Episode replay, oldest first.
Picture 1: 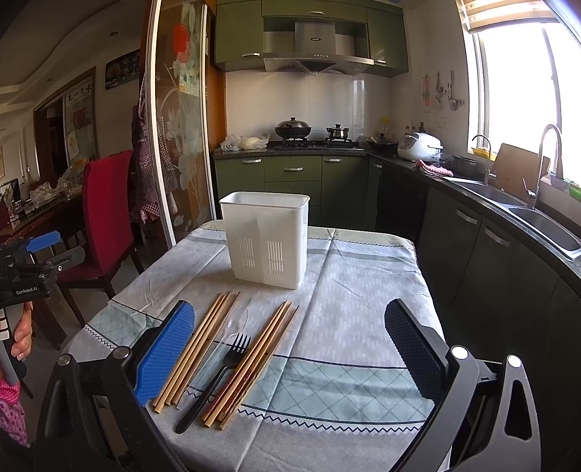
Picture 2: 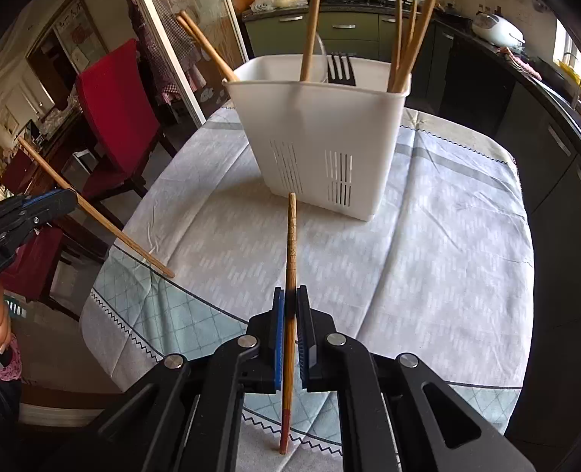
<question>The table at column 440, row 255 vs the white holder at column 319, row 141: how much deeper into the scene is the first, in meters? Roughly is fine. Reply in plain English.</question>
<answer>Roughly 0.04 meters.</answer>
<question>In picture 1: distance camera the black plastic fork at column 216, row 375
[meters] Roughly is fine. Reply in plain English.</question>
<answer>It's about 0.25 meters away.</answer>
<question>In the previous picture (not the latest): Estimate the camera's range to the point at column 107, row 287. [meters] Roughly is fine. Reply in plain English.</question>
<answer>Estimated at 0.93 meters.</answer>
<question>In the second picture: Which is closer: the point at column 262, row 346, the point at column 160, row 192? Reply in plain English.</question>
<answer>The point at column 262, row 346 is closer to the camera.</answer>
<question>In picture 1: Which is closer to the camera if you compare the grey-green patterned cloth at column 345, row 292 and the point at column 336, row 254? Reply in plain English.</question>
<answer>It looks like the grey-green patterned cloth at column 345, row 292 is nearer.</answer>
